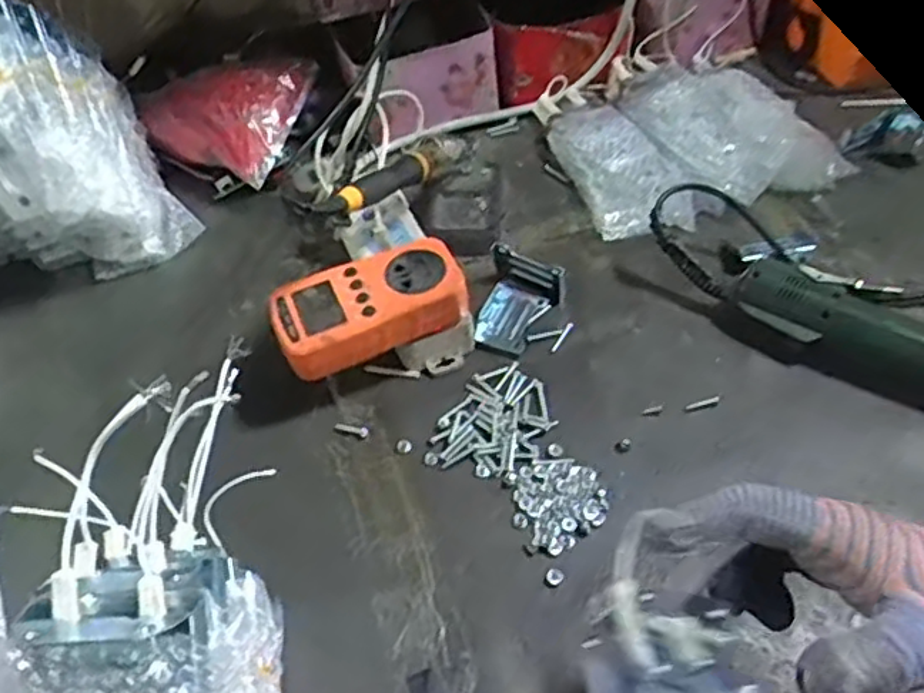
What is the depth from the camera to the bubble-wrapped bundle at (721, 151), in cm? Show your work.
Edges: (576, 192), (820, 132)
Real size across the view ≈ 22.0 cm
Size in the image = √((820 − 576)² + (192 − 132)²) = 251 px
Focal length ≈ 810 px
Distance from the camera = focal length × real size / size in the image = 810 × 22.0 / 251 = 71.0 cm
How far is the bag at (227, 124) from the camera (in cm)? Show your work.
Edges: (138, 102), (306, 102)
Real size across the view ≈ 15.2 cm
Size in the image = 306 − 138 = 168 px
Distance from the camera = focal length × real size / size in the image = 810 × 15.2 / 168 = 73.3 cm
